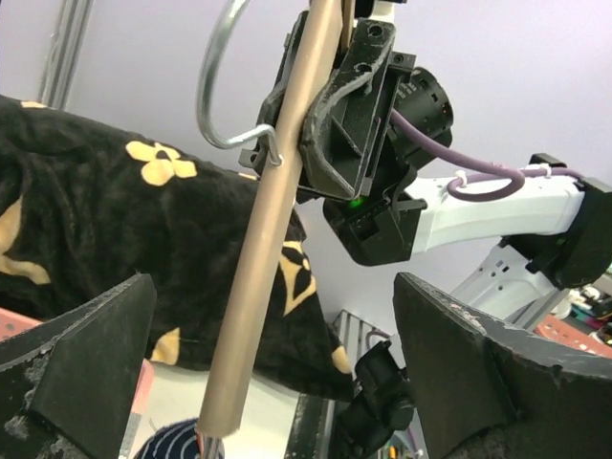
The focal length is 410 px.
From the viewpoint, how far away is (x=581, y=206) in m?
0.425

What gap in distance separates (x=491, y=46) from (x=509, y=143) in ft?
0.541

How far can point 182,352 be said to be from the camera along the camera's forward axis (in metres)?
0.509

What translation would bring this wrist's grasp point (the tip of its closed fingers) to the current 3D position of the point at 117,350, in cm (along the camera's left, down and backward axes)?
(4.0, 1.4, 3.9)

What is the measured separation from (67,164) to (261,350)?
13.32 inches

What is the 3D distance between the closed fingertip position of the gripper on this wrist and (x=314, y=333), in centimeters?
43.5

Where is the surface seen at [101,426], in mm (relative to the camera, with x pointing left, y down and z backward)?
(52, 50, -100)

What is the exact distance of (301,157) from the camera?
0.562 ft

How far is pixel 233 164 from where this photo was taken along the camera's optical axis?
817 mm

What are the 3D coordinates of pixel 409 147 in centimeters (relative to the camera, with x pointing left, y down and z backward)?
(-7.7, -6.1, -31.6)

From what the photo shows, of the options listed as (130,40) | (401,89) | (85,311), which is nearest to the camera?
(85,311)

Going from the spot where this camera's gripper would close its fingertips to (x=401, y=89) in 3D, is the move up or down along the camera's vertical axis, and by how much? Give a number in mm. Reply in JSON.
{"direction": "up", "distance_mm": 122}

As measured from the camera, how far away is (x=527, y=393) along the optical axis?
2.82 inches

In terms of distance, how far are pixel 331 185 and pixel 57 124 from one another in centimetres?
42.9

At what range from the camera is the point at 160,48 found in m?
0.762

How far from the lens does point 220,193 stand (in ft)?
1.865

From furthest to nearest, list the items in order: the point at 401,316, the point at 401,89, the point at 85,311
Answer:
the point at 401,89
the point at 401,316
the point at 85,311

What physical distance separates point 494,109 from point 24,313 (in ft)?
2.461

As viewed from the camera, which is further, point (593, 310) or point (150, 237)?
point (593, 310)

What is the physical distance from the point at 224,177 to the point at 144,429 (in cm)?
35.0

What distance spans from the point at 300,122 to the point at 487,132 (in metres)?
0.661

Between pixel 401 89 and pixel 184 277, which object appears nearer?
pixel 401 89

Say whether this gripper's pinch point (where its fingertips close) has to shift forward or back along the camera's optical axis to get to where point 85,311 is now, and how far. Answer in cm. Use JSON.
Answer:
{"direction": "back", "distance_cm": 4.7}

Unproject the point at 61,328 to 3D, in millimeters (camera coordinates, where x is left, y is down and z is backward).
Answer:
(56, 23, -90)

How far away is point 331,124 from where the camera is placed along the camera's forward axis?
199 mm

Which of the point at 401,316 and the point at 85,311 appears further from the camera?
the point at 401,316

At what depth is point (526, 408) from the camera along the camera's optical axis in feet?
0.237
